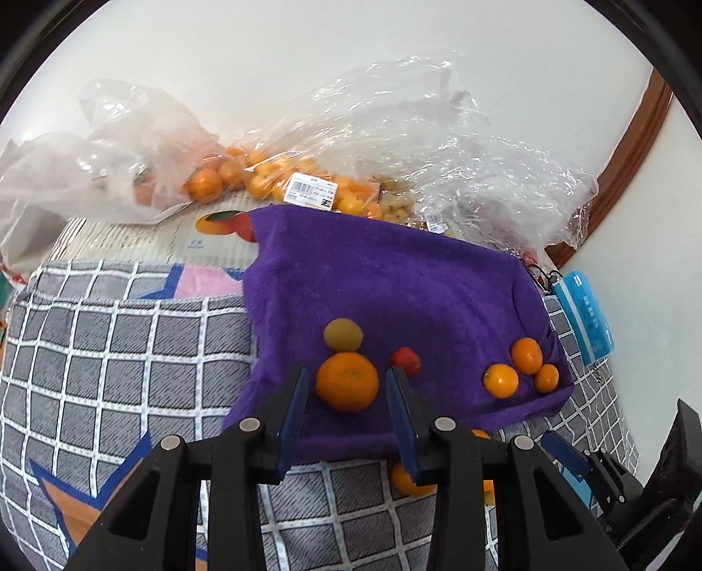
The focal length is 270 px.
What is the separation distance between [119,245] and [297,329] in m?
0.208

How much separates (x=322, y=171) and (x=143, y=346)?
248 millimetres

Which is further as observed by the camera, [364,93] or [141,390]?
[364,93]

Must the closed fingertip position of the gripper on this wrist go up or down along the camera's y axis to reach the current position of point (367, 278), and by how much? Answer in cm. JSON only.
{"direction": "up", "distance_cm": 6.1}

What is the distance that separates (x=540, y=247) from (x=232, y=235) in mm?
520

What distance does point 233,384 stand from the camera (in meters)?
0.164

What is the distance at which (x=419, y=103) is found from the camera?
0.803ft

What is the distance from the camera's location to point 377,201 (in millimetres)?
316

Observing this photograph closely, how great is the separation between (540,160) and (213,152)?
381mm

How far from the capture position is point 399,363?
0.645ft

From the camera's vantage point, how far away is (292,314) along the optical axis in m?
0.188

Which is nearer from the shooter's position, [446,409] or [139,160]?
[139,160]

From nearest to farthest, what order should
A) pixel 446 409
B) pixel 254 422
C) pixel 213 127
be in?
pixel 254 422, pixel 446 409, pixel 213 127

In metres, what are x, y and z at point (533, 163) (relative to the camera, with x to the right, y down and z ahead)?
(0.213, -0.161, 0.221)

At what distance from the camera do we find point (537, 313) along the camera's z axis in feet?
0.954

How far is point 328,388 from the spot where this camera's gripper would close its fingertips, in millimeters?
38

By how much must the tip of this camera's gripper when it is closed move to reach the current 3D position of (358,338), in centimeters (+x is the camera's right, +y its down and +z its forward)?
(0.9, -1.1, 6.5)

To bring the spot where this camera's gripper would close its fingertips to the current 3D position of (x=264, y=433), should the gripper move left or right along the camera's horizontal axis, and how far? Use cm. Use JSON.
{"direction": "left", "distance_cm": 2.4}

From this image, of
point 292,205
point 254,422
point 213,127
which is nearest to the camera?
point 254,422

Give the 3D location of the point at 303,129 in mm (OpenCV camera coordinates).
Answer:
(-46, -191, 247)

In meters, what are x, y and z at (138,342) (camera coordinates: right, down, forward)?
(-0.155, 0.028, 0.158)

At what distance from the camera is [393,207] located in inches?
12.21

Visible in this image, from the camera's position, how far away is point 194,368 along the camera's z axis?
0.540 feet

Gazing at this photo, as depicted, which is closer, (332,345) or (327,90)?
(332,345)

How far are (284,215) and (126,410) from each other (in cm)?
20.7

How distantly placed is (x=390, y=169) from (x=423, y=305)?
0.174m

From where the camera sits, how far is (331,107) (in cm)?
23.1
